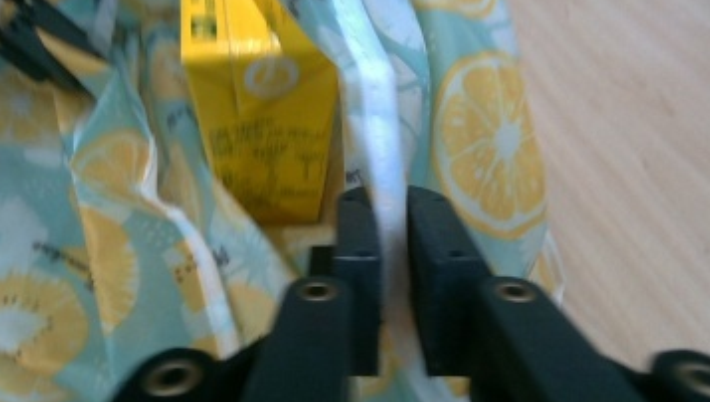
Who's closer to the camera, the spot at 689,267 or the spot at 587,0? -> the spot at 689,267
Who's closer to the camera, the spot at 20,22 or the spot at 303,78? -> the spot at 303,78
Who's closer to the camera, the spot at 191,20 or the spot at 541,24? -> the spot at 191,20
